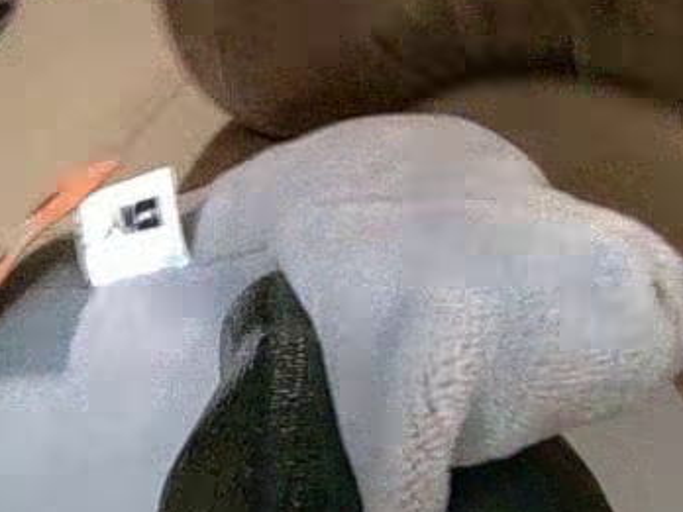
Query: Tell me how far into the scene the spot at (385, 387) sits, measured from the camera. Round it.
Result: 6 centimeters
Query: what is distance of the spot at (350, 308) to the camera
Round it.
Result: 7 centimeters
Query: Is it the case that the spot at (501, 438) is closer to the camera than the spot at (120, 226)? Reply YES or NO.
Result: YES
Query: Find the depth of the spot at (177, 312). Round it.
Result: 12 centimeters
